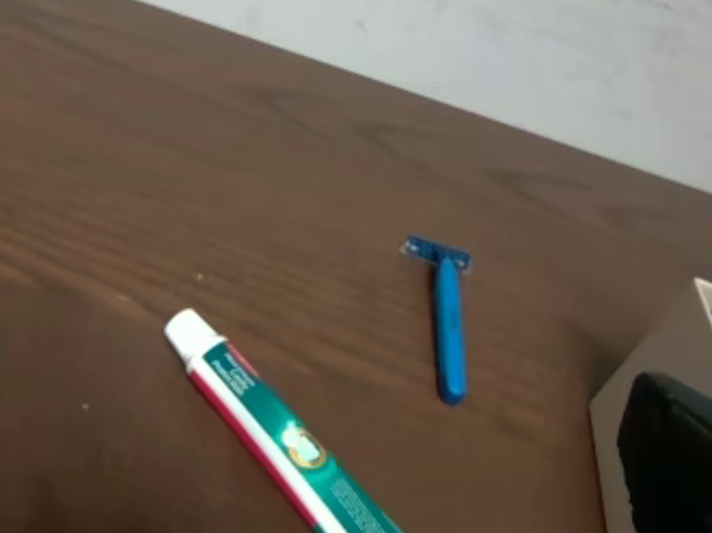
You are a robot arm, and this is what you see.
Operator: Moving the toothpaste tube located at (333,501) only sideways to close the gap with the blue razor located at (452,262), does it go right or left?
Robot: Right.
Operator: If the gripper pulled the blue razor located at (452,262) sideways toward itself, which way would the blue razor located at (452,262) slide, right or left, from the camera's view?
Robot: Left.
